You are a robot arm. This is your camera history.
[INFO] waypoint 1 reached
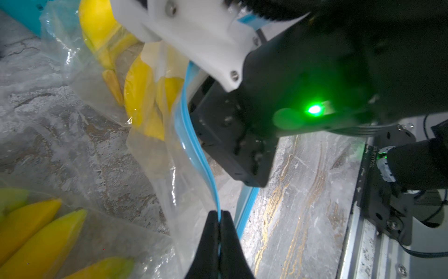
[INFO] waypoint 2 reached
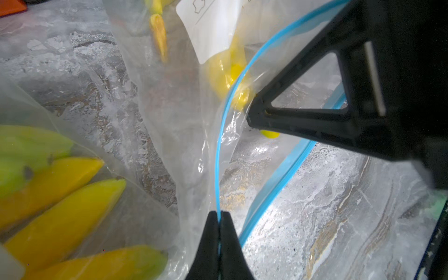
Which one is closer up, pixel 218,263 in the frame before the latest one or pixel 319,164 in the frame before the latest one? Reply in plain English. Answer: Comparing pixel 218,263 in the frame before the latest one with pixel 319,164 in the frame before the latest one, the nearer to the camera is pixel 218,263 in the frame before the latest one.
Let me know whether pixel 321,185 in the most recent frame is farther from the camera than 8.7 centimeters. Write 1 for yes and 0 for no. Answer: 1
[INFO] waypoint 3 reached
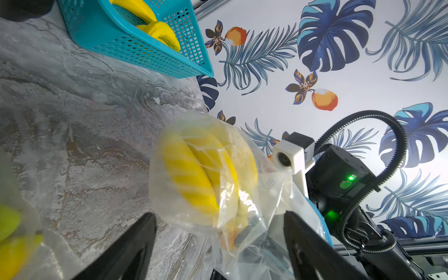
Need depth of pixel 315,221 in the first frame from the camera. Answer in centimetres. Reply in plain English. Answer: Along the camera's viewing axis, pixel 315,221 in the first frame is 21.0 centimeters out.
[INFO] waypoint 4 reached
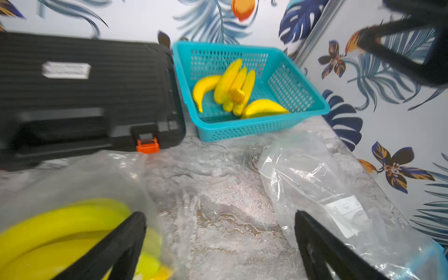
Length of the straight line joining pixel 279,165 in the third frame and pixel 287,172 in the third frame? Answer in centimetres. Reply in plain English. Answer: A straight line from pixel 279,165 in the third frame to pixel 287,172 in the third frame would be 2.5 centimeters long.
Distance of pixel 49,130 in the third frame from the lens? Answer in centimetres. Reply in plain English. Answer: Seen from the camera, pixel 49,130 in the third frame lies at a depth of 17.0 centimeters.
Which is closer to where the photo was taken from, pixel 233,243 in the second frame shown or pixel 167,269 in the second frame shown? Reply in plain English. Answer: From the camera's viewpoint, the closer of pixel 233,243 in the second frame shown and pixel 167,269 in the second frame shown is pixel 233,243 in the second frame shown.
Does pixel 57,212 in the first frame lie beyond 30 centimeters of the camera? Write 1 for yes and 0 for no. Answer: 0
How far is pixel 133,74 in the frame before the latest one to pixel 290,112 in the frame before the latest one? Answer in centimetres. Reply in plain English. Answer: A string stretched from pixel 133,74 in the frame before the latest one to pixel 290,112 in the frame before the latest one would measure 54.8 centimeters.
